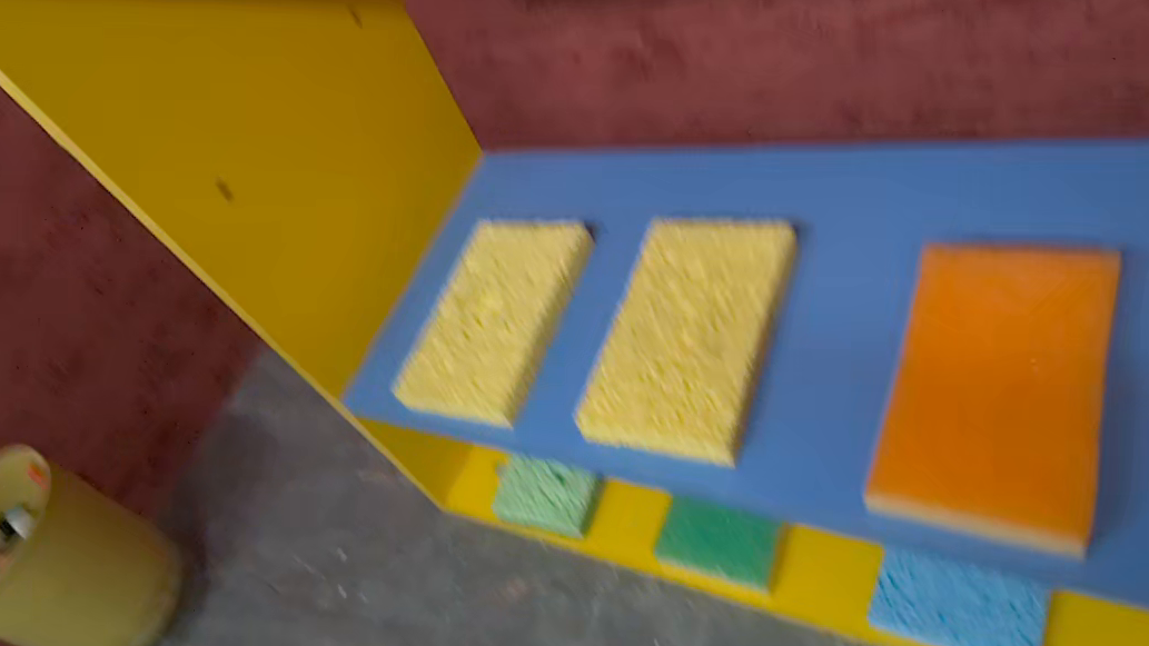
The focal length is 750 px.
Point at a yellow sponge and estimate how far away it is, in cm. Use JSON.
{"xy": [666, 399], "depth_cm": 34.1}
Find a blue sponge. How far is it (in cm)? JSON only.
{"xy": [978, 613], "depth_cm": 36.8}
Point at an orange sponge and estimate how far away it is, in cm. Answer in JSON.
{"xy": [984, 464], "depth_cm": 26.7}
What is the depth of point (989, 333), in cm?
29.3
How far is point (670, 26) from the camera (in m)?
0.556
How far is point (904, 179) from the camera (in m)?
0.375
